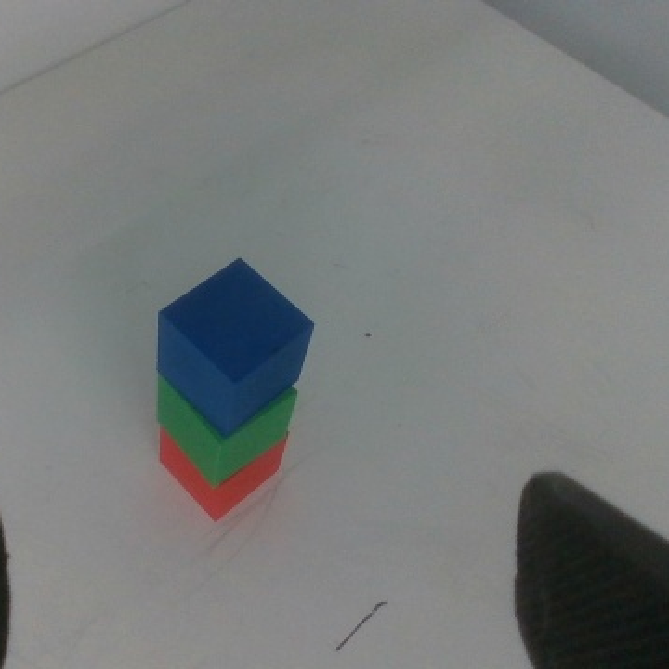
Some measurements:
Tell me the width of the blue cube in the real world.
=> 6.4 cm
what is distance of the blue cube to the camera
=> 35.6 cm
